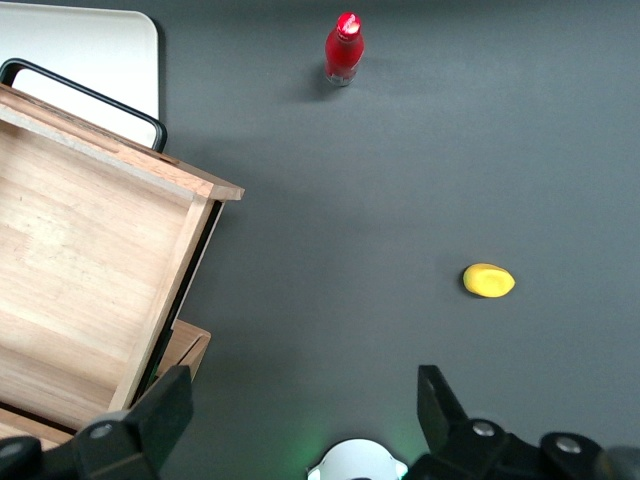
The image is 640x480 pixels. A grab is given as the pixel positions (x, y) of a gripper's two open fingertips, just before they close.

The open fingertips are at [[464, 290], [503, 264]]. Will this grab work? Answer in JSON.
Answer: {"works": true}

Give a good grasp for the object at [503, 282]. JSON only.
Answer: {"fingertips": [[479, 299], [490, 259]]}

